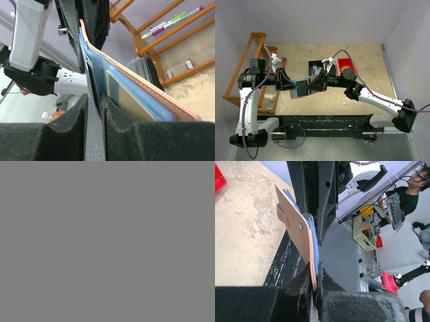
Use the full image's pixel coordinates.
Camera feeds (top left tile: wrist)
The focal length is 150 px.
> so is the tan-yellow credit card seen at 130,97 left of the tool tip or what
nope
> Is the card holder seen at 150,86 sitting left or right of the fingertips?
right
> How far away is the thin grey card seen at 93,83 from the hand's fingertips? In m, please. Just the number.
0.017
